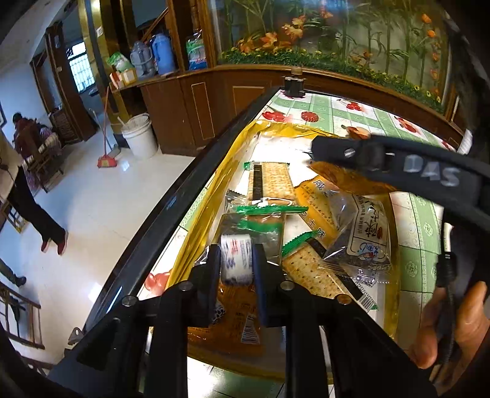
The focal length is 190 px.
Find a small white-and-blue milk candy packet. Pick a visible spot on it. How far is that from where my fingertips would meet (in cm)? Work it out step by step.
Where the fingertips would meet: pixel (235, 250), depth: about 13.1 cm
Small white-and-blue milk candy packet: pixel (236, 255), depth: about 11.8 cm
Forward = object depth - fingertip depth = 11.8 - 13.1 = -1.3 cm
Right of the fingertips: about 0.1 cm
Down from the fingertips: about 0.0 cm
Total distance = sqrt(forward^2 + right^2 + down^2) = sqrt((-1.3)^2 + 0.1^2 + 0.0^2) = 1.3 cm
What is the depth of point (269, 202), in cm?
16.4
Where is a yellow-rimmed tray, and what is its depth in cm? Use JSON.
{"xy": [214, 196], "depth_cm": 18.0}
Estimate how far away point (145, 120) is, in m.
1.501
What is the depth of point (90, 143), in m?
2.340
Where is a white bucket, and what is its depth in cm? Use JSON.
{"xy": [139, 134], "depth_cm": 149.7}
